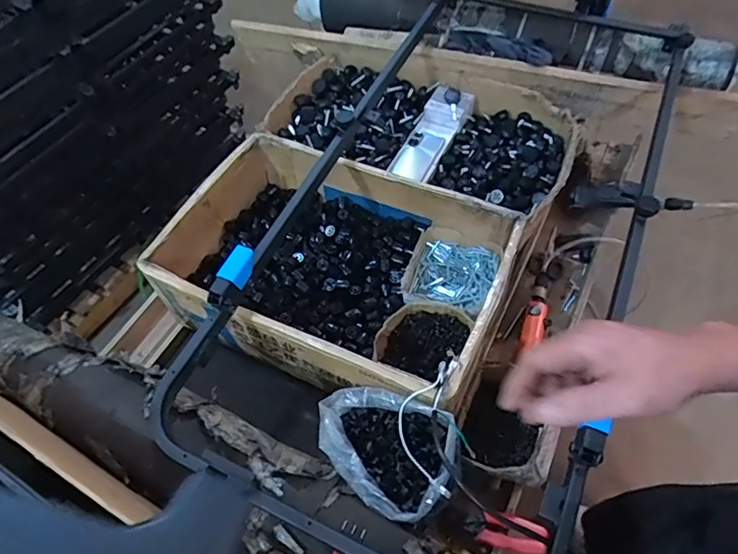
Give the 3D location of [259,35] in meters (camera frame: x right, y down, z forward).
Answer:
(-0.259, -0.573, 1.212)

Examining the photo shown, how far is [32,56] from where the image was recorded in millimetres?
1242

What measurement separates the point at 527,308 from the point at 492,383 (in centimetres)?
15.0

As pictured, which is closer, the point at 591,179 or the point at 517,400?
the point at 517,400

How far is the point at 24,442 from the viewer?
54.3cm

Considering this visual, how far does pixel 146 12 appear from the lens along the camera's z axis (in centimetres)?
180.5

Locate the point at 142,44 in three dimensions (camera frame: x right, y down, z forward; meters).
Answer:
(-0.855, -0.876, 1.926)

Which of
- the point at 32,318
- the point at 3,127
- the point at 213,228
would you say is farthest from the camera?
the point at 32,318

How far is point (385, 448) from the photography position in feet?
2.129

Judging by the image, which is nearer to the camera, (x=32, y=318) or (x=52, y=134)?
(x=52, y=134)

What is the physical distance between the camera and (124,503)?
1.716 ft

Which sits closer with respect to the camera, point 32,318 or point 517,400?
point 517,400

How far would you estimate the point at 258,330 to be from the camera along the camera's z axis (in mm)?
738

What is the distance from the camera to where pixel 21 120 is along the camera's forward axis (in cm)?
128.6

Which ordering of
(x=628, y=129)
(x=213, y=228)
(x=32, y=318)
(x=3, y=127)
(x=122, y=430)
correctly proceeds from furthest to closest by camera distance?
(x=32, y=318), (x=3, y=127), (x=628, y=129), (x=213, y=228), (x=122, y=430)

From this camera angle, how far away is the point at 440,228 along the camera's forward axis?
913 mm

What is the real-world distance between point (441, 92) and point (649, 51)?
0.413 meters

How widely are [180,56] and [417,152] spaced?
1294 mm

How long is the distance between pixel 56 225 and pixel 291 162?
1.129 m

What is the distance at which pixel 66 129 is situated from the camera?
138.8 centimetres

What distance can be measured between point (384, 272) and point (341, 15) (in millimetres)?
751

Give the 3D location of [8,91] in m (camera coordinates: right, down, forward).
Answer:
(-0.873, -0.450, 1.236)

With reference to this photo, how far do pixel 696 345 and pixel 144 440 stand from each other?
0.590 m
